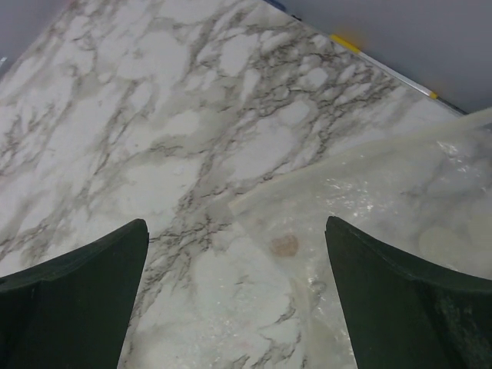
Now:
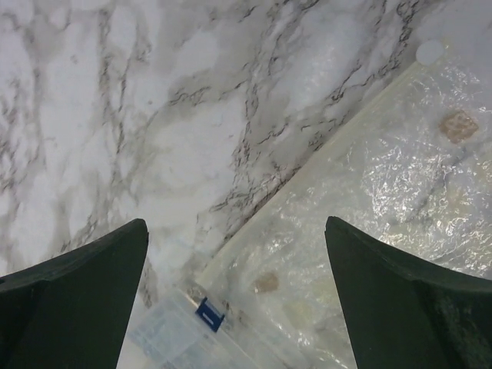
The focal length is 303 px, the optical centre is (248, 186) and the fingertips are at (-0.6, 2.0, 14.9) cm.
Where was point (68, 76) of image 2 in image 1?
[90, 112]
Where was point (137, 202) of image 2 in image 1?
[89, 218]
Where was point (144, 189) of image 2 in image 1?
[100, 208]
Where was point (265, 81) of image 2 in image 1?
[221, 154]
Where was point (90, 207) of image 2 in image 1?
[49, 211]
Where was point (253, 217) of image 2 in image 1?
[175, 257]
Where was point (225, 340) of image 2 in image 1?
out of view
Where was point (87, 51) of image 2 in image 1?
[111, 101]
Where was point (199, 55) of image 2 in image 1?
[183, 125]
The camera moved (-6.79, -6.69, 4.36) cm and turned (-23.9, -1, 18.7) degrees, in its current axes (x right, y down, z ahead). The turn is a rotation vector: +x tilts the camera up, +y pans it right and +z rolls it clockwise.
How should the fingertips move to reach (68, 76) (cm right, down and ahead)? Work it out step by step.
Same point in image 1: (90, 112)
Lens distortion: small
Corrected for the turn = (90, 112) rotated by (23.9, 1, -18.7) degrees = (30, 27)
Disparity in y = 27 - 76 = -49 px
Pixels from centre = 27 - 186 = -159 px
Depth = (focal length · move down - pixels from centre · move ahead) / disparity = (303 · (-6.69) - (-159) · 4.36) / (-49) = (-2027.07 - (-693.24)) / (-49) = -1333.83 / (-49) = 27.2 cm
Right of the camera ≈ -16.3 cm
Down from the camera ≈ -10.0 cm
From the fingertips = (right, down, depth) - fingertips = (-16.3, -10.0, 27.2) - (-0.6, 2.0, 14.9) = (-15.7, -12.0, 12.3) cm
Between the fingers? no
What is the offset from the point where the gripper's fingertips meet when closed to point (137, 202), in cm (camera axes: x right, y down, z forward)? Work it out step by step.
Same point in image 1: (89, 218)
Lens distortion: small
Corrected for the turn = (89, 218) rotated by (23.9, 1, -18.7) degrees = (92, 141)
Disparity in y = 141 - 202 = -61 px
Pixels from centre = 141 - 186 = -45 px
Depth = (focal length · move down - pixels from centre · move ahead) / disparity = (303 · (-6.69) - (-45) · 4.36) / (-61) = (-2027.07 - (-196.2)) / (-61) = -1830.87 / (-61) = 30.0 cm
Right of the camera = (x - centre x) · depth / focal length = (137 - 248) · 30.0 / 303 = -11.0 cm
Down from the camera = (y - centre y) · depth / focal length = (202 - 186) · 30.0 / 303 = 1.6 cm
From the fingertips = (right, down, depth) - fingertips = (-11.0, 1.6, 30.0) - (-0.6, 2.0, 14.9) = (-10.4, -0.4, 15.1) cm
Between the fingers? no
